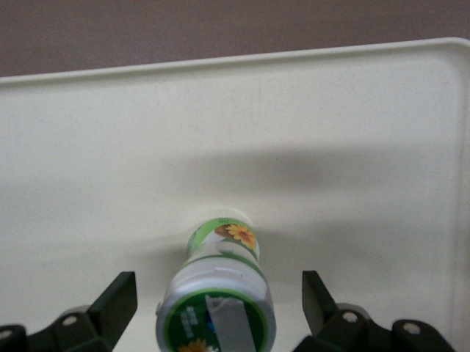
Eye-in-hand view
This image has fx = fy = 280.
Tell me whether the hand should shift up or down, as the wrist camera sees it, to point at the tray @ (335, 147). up
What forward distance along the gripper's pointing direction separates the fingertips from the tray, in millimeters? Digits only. 48
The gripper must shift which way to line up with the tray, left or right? right
